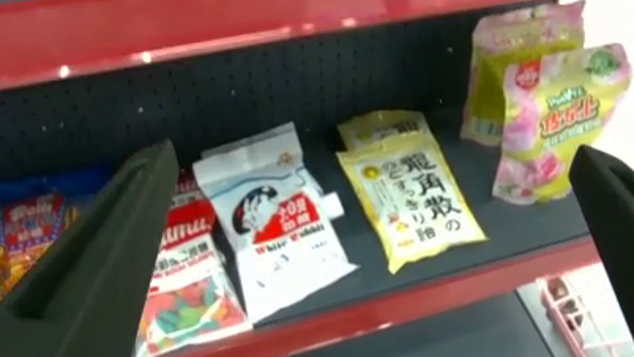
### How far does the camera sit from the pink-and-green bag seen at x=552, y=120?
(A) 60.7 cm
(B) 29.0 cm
A

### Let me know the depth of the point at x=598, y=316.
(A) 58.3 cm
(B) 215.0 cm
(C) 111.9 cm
C

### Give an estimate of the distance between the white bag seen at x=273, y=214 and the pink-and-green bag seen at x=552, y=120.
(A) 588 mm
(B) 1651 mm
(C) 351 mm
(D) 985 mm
C

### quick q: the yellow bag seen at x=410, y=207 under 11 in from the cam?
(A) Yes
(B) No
B

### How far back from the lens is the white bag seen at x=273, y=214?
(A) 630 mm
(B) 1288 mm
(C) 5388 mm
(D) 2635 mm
A

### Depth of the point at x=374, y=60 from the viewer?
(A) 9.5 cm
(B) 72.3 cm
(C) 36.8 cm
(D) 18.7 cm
B

